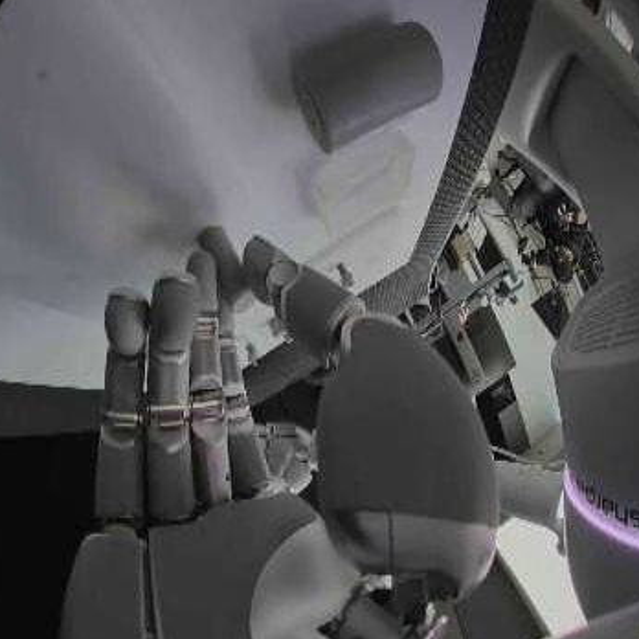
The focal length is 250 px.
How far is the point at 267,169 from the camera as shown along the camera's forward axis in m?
0.123

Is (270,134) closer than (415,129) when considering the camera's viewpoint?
Yes

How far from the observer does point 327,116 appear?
85mm

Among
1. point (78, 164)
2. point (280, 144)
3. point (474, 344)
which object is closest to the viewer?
point (78, 164)

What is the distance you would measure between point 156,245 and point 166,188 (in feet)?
0.100

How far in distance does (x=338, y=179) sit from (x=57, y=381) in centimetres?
26.9

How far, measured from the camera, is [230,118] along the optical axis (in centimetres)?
9.0

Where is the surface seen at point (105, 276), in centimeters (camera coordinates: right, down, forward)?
(-11.5, -2.3, 10.1)

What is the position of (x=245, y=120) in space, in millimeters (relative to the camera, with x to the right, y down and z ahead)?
(-30, -72, 95)

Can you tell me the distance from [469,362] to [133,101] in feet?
4.388

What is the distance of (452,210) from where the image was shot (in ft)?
1.037

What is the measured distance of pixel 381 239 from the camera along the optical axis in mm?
259

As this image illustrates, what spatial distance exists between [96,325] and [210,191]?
11.1 cm

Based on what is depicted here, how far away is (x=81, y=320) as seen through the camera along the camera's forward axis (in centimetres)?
10.9

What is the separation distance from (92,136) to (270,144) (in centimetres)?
8.1

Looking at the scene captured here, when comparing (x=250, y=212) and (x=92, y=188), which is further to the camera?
(x=250, y=212)

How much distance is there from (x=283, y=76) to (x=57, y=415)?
35.1 centimetres

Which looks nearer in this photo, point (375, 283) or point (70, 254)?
point (70, 254)

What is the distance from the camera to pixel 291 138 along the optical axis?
0.116 meters

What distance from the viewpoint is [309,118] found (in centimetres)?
9.5

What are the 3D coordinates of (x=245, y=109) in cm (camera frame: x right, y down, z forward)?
(-2.9, -7.4, 9.1)

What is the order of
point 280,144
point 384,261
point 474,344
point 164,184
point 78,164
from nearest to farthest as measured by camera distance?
point 78,164 → point 164,184 → point 280,144 → point 384,261 → point 474,344

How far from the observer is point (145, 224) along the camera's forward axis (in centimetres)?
9.9
